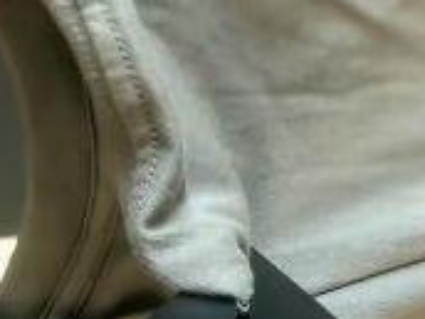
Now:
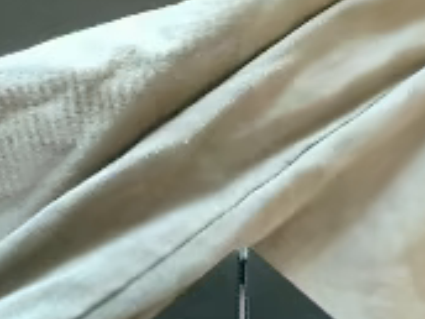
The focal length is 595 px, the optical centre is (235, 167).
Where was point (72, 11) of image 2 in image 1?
out of view
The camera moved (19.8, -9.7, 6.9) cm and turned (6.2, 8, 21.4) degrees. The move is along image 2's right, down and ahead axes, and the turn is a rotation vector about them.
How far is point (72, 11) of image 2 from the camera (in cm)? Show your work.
In image 1: out of view, so can't triangulate
Depth ≈ 19.1 cm
